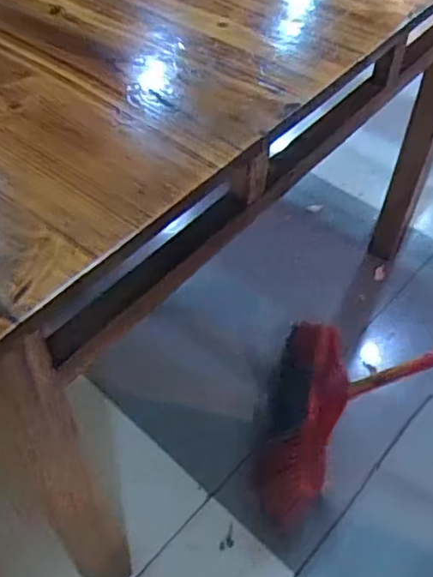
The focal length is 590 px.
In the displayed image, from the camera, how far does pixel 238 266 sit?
4.291ft

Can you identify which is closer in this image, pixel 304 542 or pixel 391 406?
pixel 304 542

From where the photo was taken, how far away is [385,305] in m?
1.262

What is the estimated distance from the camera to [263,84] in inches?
21.29

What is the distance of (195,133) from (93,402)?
735 millimetres

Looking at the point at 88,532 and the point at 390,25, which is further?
the point at 88,532

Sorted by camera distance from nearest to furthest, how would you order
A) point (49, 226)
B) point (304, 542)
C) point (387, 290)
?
1. point (49, 226)
2. point (304, 542)
3. point (387, 290)

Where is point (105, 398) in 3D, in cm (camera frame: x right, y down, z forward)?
(-20.6, 20.4, 111.3)

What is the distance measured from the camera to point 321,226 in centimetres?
142.5

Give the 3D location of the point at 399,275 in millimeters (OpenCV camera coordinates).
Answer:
(403, -29, 1323)

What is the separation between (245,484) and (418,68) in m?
0.712

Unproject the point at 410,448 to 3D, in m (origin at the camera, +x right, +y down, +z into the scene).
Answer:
(0.342, 0.282, 1.073)

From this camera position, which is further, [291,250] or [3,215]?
[291,250]

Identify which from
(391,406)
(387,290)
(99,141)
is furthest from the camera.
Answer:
(387,290)

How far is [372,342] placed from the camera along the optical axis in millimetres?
1200

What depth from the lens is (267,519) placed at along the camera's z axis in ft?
3.262

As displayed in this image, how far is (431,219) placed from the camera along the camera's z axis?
1.408m

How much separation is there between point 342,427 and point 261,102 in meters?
0.713

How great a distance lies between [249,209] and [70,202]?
223 mm

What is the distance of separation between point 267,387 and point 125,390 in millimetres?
266

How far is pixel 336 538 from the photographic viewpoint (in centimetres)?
97.9

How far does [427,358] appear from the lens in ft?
2.818
